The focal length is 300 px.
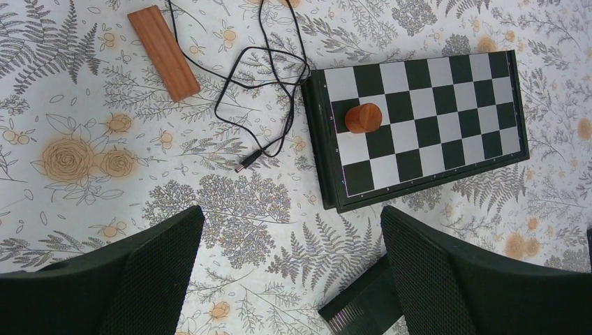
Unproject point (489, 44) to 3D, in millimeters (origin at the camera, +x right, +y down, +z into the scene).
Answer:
(295, -194, 455)

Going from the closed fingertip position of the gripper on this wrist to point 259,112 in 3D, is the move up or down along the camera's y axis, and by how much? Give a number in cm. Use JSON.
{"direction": "up", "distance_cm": 8.5}

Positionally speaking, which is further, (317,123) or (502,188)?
(502,188)

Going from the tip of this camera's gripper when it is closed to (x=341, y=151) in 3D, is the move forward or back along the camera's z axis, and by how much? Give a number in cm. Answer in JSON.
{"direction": "forward", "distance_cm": 18.2}

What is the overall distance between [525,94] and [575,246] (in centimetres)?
28.7

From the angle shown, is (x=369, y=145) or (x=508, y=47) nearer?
(x=369, y=145)

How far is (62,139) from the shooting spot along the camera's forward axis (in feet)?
0.91

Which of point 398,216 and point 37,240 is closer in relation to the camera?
point 398,216

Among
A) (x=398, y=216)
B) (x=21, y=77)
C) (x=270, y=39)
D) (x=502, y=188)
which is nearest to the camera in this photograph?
(x=398, y=216)

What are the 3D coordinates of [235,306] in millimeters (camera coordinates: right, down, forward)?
(-68, 150, 331)

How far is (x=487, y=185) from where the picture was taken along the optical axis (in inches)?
17.89

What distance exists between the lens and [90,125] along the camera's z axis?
285mm

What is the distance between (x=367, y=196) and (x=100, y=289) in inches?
11.82

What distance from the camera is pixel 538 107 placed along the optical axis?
492 mm

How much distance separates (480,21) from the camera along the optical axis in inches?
17.67

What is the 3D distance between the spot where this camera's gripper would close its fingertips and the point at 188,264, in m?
0.05

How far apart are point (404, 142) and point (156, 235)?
31.6 cm

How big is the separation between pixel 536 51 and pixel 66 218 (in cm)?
69.0

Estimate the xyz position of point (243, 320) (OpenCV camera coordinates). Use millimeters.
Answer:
(-61, 168, 333)

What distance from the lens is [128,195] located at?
296mm

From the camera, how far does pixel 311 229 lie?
0.36m

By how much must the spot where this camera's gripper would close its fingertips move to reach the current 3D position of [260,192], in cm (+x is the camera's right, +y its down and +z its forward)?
(-3.9, 0.6, 19.0)

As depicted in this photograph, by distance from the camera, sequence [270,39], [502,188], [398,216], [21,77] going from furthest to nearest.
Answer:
[502,188] → [270,39] → [21,77] → [398,216]

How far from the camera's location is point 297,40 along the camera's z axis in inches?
13.89

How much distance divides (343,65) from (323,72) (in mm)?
62

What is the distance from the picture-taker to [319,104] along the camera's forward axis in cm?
32.0

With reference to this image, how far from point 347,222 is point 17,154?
0.34m
